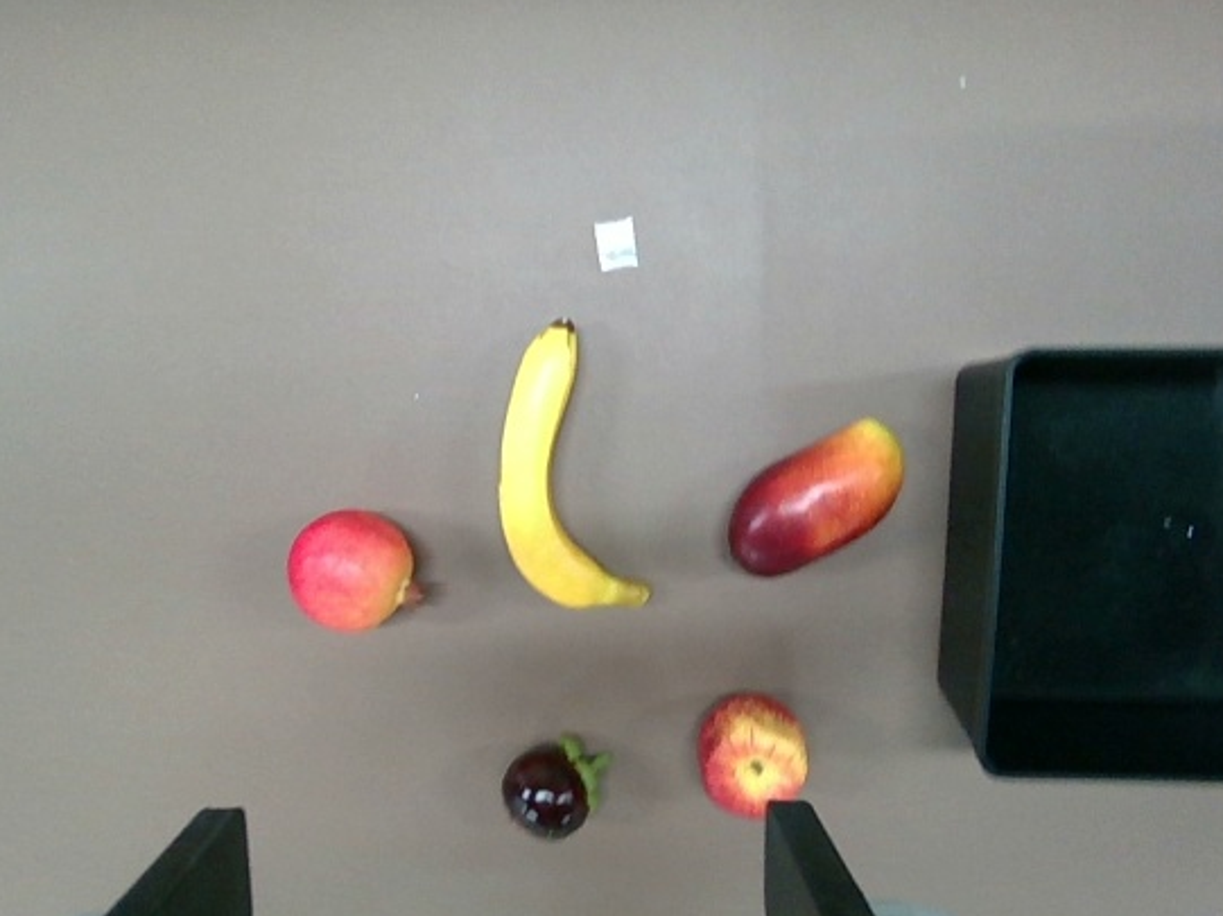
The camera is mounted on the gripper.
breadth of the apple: 6.8 cm.
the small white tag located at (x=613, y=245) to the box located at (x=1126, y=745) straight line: 43.1 cm.
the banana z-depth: 55.5 cm.
